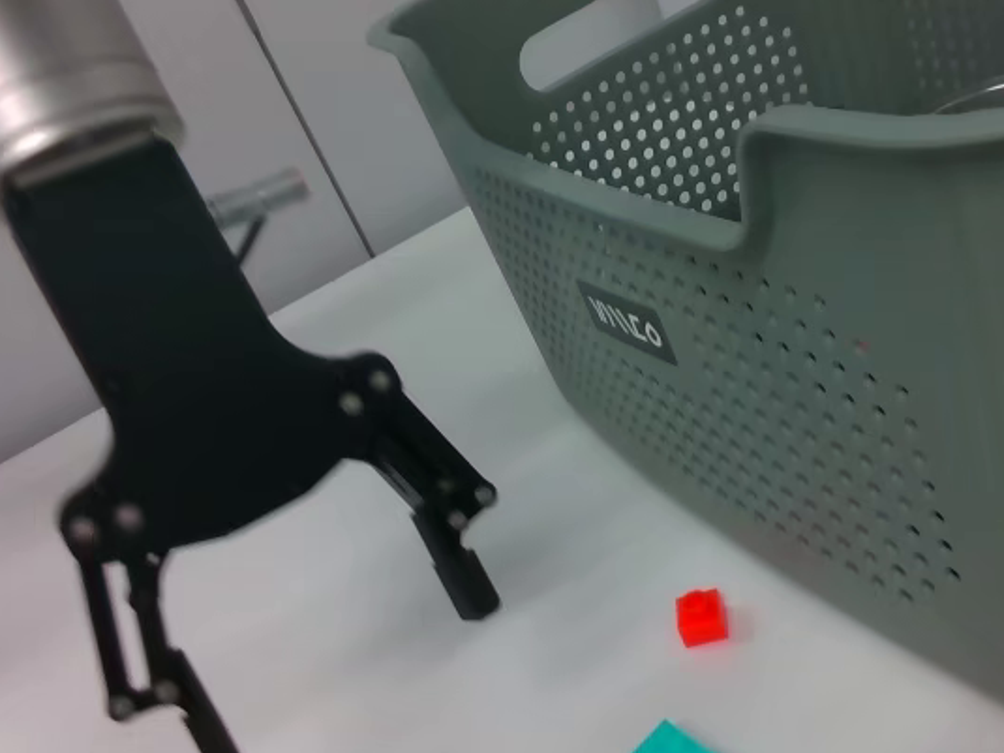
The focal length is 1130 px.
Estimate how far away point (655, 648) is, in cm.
39.6
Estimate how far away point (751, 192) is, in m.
0.258
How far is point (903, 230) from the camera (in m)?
0.230
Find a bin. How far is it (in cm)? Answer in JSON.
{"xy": [875, 363], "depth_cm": 26.8}
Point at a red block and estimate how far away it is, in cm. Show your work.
Pixel: (704, 616)
Edges: (697, 591), (706, 645)
Apparent span = √((706 − 697)² + (645 − 591)²) = 55 px
Physical span ≈ 1.8 cm
Depth = focal length × physical span / apparent span = 1130 × 1.8 / 55 = 37.0 cm
